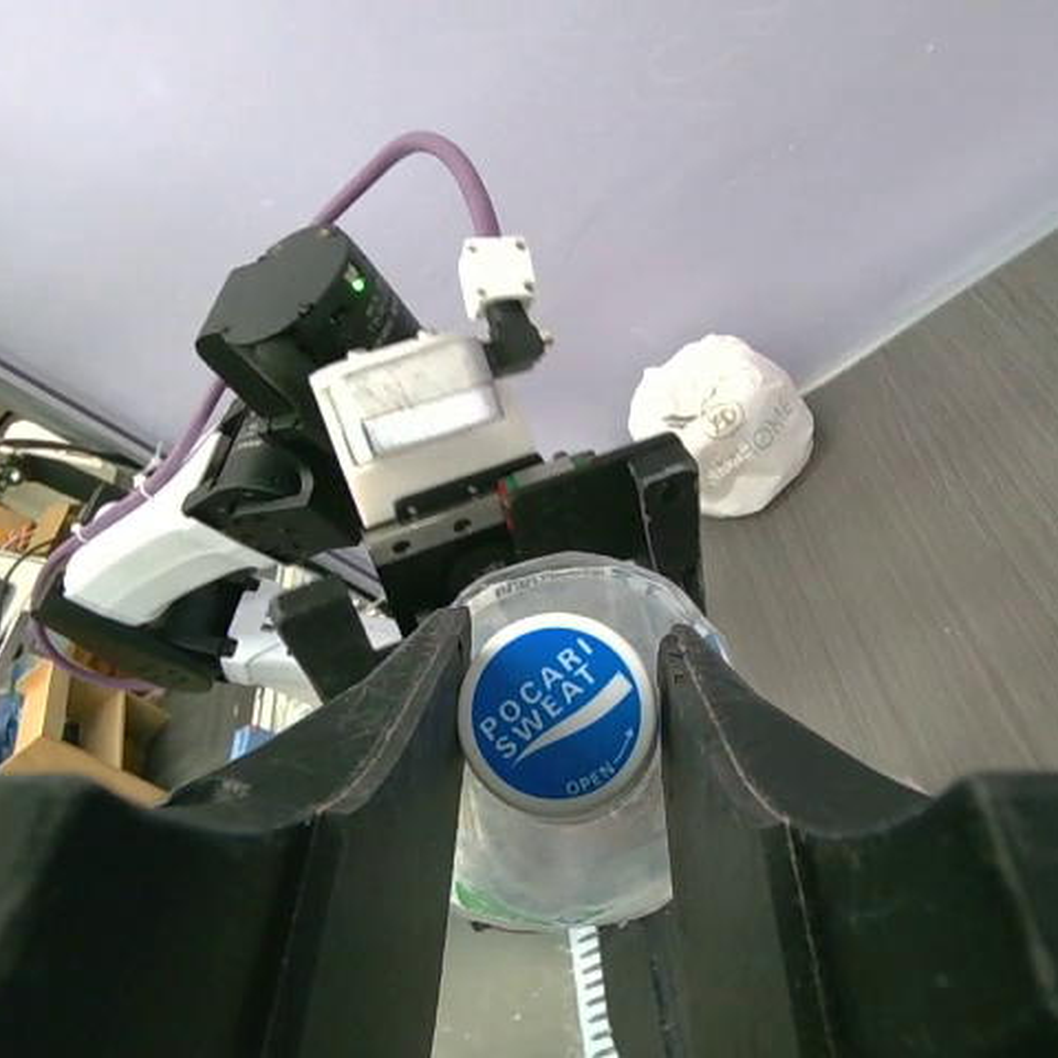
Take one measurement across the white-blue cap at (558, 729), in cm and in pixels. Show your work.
Actual size ≈ 3.0 cm
Edge pixels: (558, 613), (558, 816)
Size in pixels = 816 − 613 = 203 px
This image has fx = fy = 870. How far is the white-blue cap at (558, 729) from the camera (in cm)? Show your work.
Depth = focal length × actual size / size in pixels = 870 × 3.0 / 203 = 12.9 cm
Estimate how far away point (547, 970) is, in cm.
64.9
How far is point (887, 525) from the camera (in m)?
0.647
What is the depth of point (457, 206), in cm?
68.0
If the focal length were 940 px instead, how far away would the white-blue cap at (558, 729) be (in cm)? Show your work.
Depth = focal length × actual size / size in pixels = 940 × 3.0 / 203 = 13.9 cm
